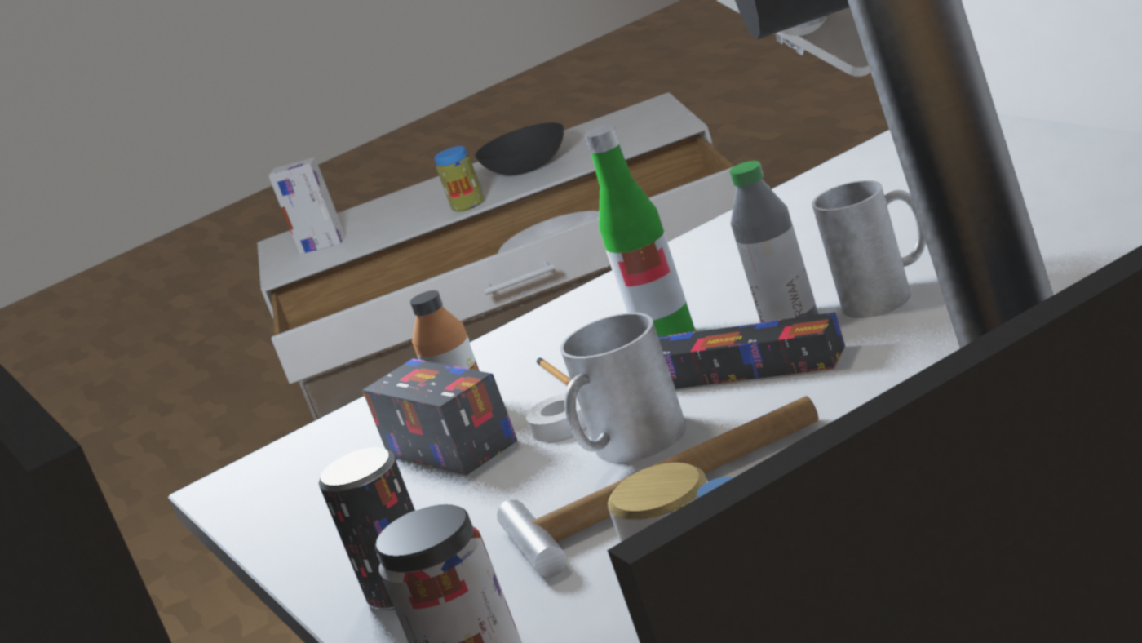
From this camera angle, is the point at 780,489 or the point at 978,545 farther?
the point at 978,545

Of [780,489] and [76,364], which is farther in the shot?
[76,364]

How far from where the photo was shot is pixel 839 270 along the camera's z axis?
178.3 cm

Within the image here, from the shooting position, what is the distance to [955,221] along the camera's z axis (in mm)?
1203

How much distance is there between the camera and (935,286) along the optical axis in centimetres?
180.8

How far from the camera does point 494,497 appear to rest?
1689mm

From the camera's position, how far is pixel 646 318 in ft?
5.506

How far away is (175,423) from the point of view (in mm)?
4348

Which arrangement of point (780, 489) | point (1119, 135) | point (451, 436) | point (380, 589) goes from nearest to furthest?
1. point (780, 489)
2. point (380, 589)
3. point (451, 436)
4. point (1119, 135)

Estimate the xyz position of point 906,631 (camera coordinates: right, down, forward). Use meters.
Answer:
(0.152, 0.141, 0.855)

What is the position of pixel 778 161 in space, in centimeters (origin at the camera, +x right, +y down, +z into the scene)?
(51.8, -39.8, 470.1)

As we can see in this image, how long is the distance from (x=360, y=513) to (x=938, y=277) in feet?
1.740

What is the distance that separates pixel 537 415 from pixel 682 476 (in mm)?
428

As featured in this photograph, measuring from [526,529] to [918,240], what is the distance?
51.8cm

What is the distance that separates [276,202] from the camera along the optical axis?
19.279ft

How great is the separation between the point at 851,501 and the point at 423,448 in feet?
3.265

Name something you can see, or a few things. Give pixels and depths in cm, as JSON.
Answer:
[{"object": "can", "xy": [365, 512], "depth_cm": 151.6}, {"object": "box", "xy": [440, 415], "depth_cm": 173.0}]

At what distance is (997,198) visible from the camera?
119.9 cm
